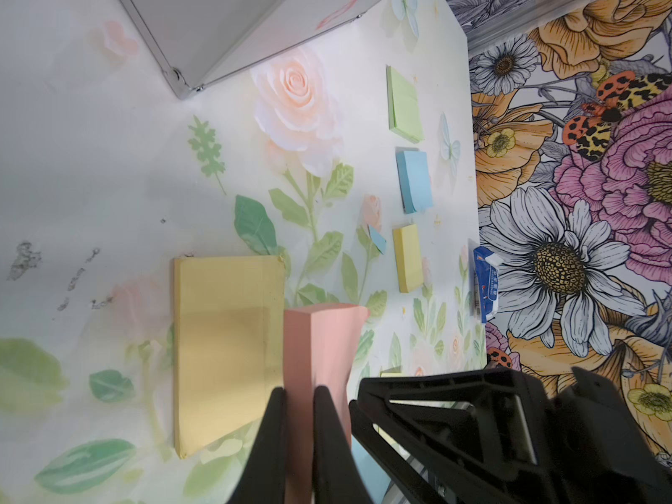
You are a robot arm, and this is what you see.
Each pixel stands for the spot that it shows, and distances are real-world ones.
What distance is there between pixel (127, 199) and pixel (162, 459)? A rough figure will do. Reply in plain English.

distance from pixel (127, 199) to pixel (162, 459) is roughly 13 cm

Find the distance between pixel (604, 455) and the camera. A rough figure will do. Reply in plain English.

The estimated depth of pixel (604, 455) from the camera is 12 cm.

Less than 9 cm between the lens and pixel (127, 199)?

No

